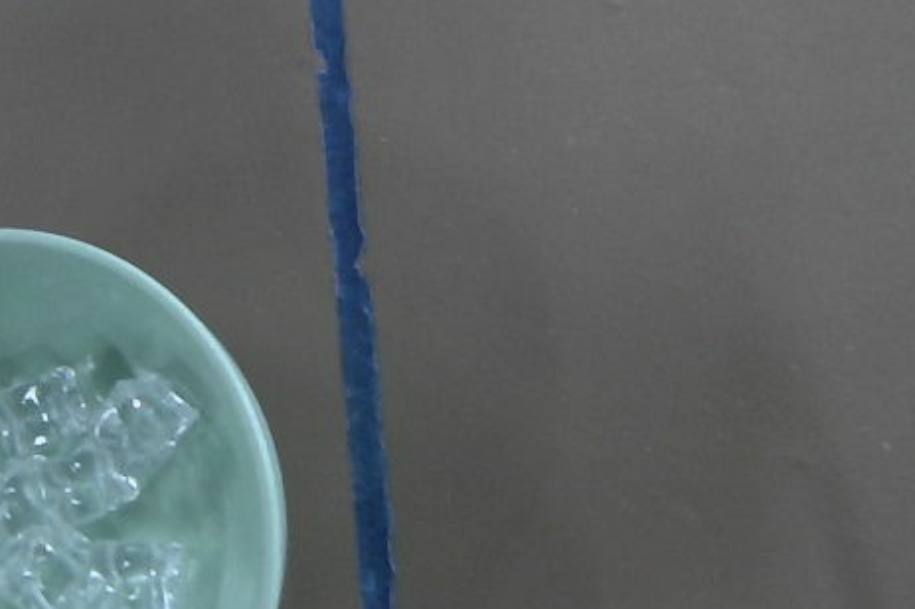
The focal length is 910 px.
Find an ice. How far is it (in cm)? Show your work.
Pixel: (137, 576)
Endpoints: (90, 578), (181, 584)
Size in the image = sqrt((181 - 90)^2 + (584 - 578)^2) = 91 px
Real size ≈ 2.4 cm
Depth = focal length * real size / size in the image = 910 * 2.4 / 91 = 24.0 cm
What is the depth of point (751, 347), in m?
0.232
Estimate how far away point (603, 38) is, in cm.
25.0
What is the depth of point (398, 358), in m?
0.246
